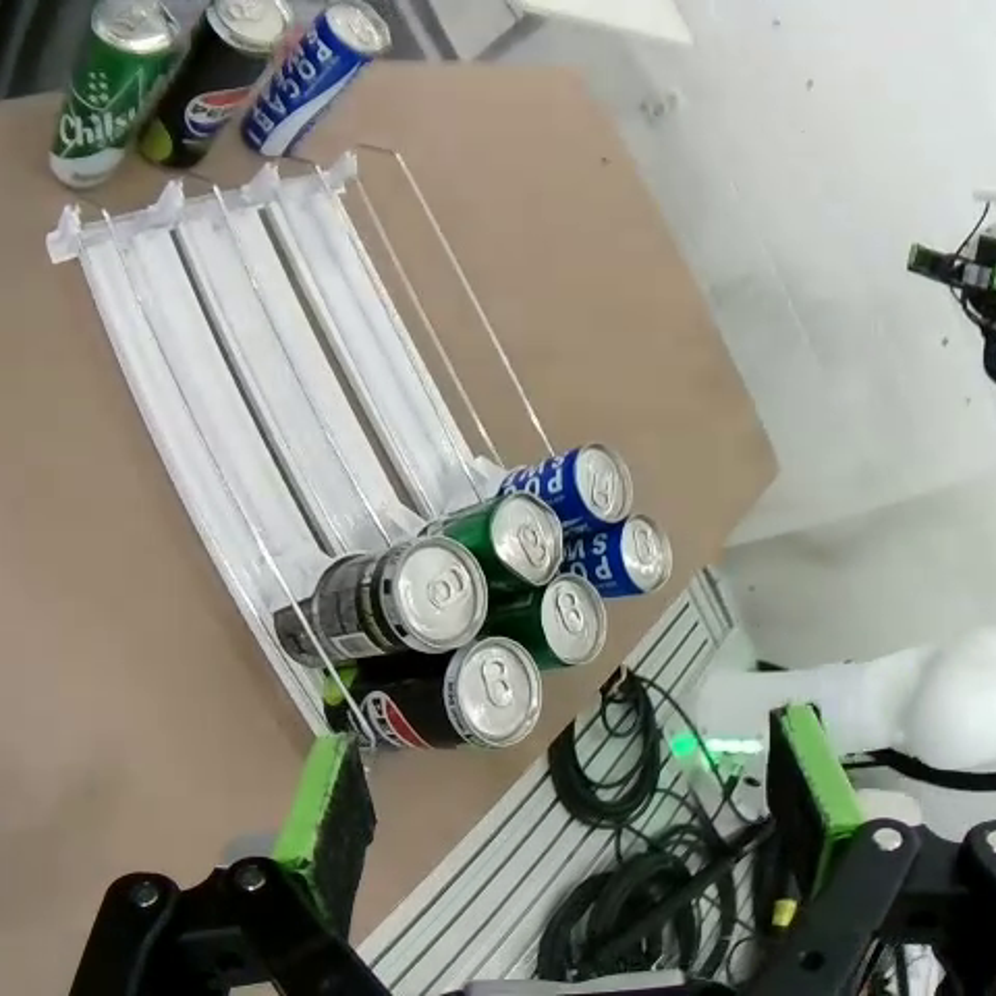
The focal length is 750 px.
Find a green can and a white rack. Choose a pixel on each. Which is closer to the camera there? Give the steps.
Green can: pixel (509, 530), depth ≈ 39.2 cm
White rack: pixel (283, 384), depth ≈ 45.7 cm
Compare the depths: 39.2 < 45.7
Closer to the camera: green can
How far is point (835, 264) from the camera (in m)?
1.695
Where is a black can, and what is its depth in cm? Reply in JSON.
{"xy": [237, 36], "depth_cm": 33.3}
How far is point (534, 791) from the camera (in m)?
0.716
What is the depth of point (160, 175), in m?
0.419
